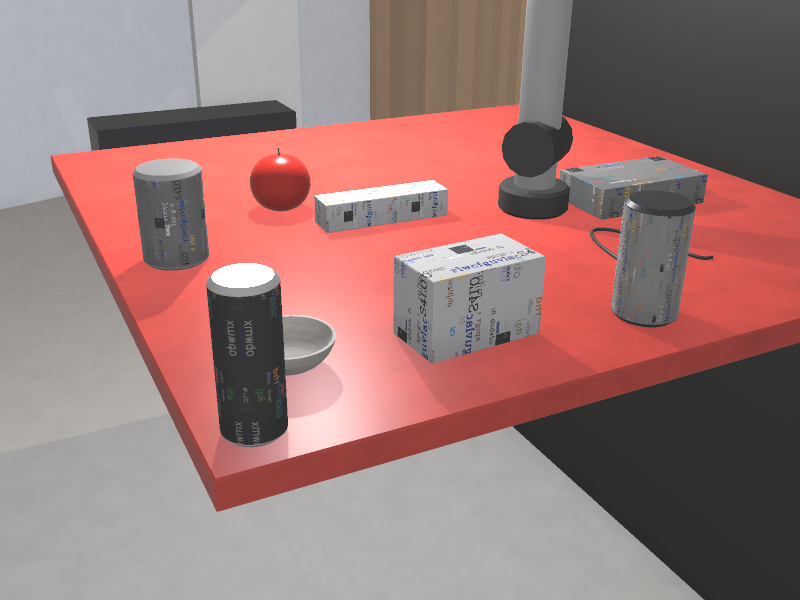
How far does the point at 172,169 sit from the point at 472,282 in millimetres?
379

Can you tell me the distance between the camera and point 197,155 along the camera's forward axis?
1392 millimetres

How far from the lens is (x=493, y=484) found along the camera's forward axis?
185.7cm

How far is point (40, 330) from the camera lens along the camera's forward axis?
248.5 centimetres

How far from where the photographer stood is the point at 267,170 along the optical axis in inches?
43.68

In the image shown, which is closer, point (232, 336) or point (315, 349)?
point (232, 336)

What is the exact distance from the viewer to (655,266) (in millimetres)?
822

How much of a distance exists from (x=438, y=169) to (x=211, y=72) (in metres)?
1.973

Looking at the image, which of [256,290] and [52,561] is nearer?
[256,290]

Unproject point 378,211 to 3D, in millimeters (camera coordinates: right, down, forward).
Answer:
(-27, -112, 1098)

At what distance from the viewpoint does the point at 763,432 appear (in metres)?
1.360

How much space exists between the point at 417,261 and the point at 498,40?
3295 mm

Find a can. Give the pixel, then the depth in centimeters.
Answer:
(248, 353), 62.4 centimeters

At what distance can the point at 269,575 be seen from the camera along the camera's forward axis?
1.604 meters

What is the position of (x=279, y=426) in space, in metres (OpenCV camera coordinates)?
(-0.092, 0.097, 0.664)

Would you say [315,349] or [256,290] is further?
[315,349]

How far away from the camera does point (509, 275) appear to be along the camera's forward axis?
79.0 centimetres

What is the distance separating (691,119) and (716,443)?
1.770ft
